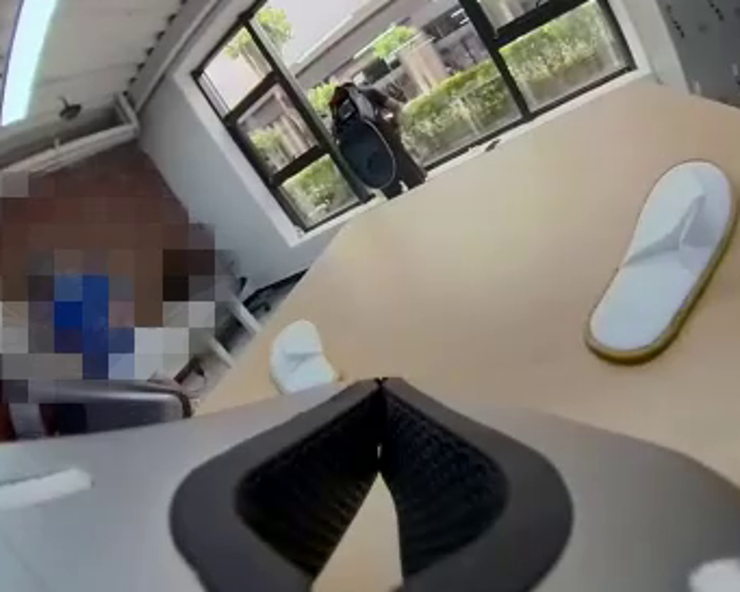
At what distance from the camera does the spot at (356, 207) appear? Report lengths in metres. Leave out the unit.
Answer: 3.016
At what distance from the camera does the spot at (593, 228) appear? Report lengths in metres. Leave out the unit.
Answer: 0.325
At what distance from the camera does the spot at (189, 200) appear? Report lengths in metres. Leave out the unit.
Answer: 3.371
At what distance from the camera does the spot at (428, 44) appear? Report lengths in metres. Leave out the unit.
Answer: 1.942
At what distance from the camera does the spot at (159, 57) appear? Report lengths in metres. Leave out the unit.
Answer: 2.186
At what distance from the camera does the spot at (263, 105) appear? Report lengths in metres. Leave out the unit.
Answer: 2.662
